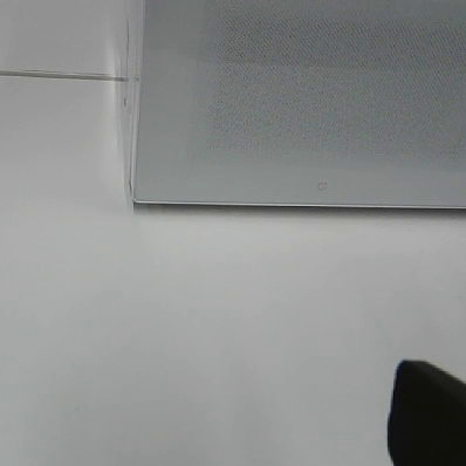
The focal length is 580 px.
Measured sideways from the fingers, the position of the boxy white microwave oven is 8.0 centimeters to the right.
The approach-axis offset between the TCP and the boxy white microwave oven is 35.2 centimeters.
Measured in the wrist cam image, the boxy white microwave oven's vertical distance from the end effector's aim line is 2.5 centimeters up.
